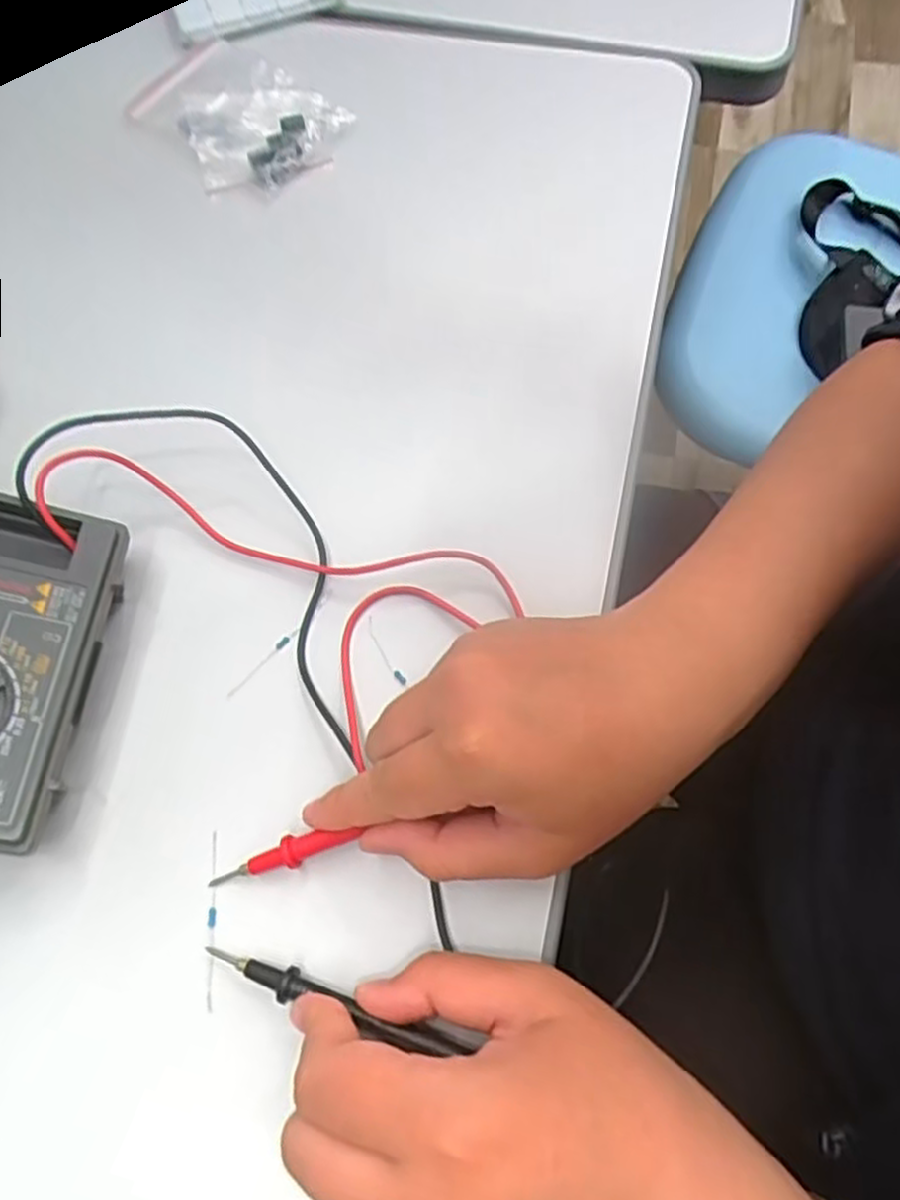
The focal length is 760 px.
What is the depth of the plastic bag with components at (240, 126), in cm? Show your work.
Endpoints: (183, 57), (307, 171)
Physical size ≈ 9.0 cm
Apparent size = √((307 − 183)² + (171 − 57)²) = 168 px
Depth = focal length × physical size ÷ apparent size = 760 × 9.0 ÷ 168 = 40.7 cm
